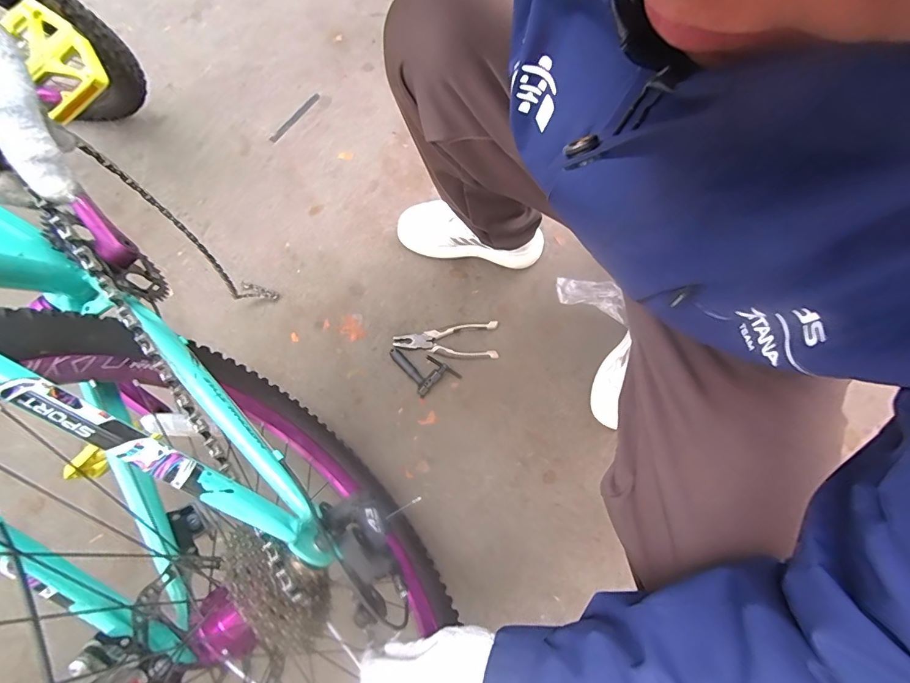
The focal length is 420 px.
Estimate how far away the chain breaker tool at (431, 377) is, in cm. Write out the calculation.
Edge pixels: (392, 347), (427, 394)
Actual span across the line of sight ≈ 10.7 cm
Apparent span = √((427 - 392)² + (394 - 347)²) = 59 px
Depth = focal length × actual span / apparent span = 420 × 10.7 / 59 = 76.2 cm
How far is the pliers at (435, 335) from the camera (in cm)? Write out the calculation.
Edge pixels: (392, 346), (498, 324)
Actual span across the line of sight ≈ 20.4 cm
Apparent span = √((498 - 392)² + (346 - 324)²) = 108 px
Depth = focal length × actual span / apparent span = 420 × 20.4 / 108 = 79.3 cm
